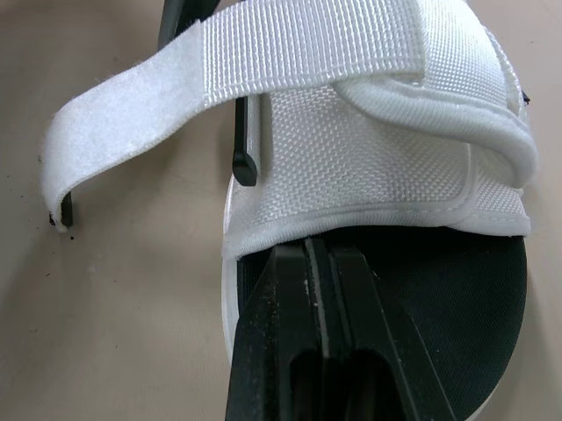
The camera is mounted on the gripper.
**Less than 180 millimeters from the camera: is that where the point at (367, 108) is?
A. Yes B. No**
A.

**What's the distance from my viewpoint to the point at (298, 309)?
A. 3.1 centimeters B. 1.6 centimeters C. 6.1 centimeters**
C.

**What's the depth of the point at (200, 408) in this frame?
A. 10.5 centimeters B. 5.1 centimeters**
A.

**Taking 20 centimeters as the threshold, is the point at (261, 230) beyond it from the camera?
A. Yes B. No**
B.

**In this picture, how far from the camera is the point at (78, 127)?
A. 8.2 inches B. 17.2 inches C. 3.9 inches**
C.

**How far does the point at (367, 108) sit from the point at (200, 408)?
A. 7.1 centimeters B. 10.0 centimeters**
B.

